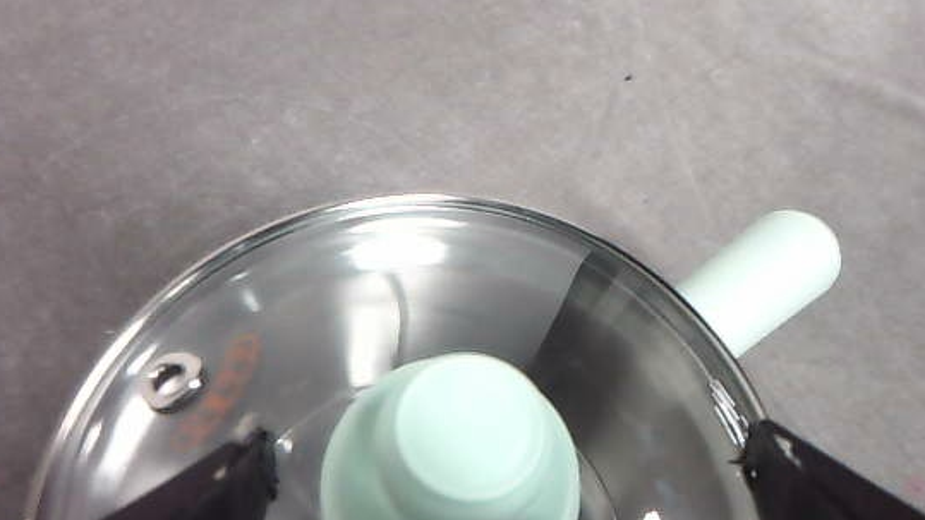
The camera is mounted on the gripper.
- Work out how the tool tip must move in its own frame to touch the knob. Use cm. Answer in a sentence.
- It's 1.1 cm left, 0.9 cm down and 0.3 cm forward.
